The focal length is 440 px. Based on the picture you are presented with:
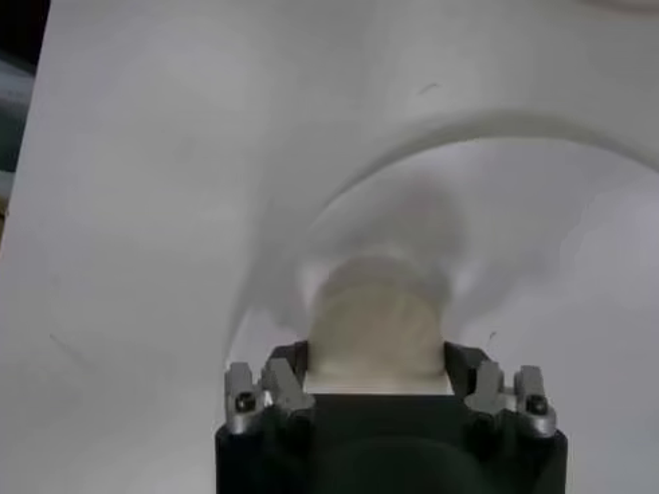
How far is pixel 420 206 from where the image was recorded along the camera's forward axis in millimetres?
237

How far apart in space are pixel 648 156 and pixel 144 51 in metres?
0.304

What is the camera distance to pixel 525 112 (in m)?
0.252

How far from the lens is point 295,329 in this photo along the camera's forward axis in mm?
238

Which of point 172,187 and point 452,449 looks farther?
point 172,187

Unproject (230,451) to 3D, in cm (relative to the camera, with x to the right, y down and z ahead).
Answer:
(-3.0, 6.3, 13.6)

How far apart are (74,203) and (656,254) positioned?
1.085 ft

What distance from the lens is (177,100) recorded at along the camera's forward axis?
0.260 metres

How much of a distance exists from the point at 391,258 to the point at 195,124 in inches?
5.39

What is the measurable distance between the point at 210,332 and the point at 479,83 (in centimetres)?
21.3

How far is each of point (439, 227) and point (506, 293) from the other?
54 mm

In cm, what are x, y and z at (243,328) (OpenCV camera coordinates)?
(-4.5, 4.3, 23.3)

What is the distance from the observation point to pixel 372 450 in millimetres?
132

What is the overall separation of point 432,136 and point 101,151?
0.192 m

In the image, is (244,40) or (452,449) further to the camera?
(244,40)

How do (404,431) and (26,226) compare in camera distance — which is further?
(26,226)

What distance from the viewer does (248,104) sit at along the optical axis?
25.9 centimetres

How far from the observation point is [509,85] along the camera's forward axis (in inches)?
9.98

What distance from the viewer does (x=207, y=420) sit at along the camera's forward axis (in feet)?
0.821

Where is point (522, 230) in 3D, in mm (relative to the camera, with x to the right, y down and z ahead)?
(109, -9, 240)

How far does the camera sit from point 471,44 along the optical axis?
0.255 m
